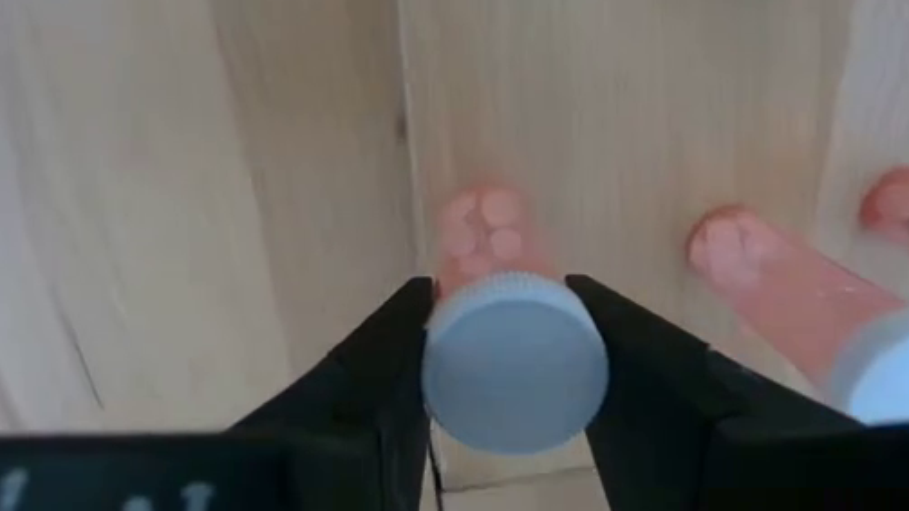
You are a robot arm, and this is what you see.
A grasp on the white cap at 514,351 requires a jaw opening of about 0.025 m.
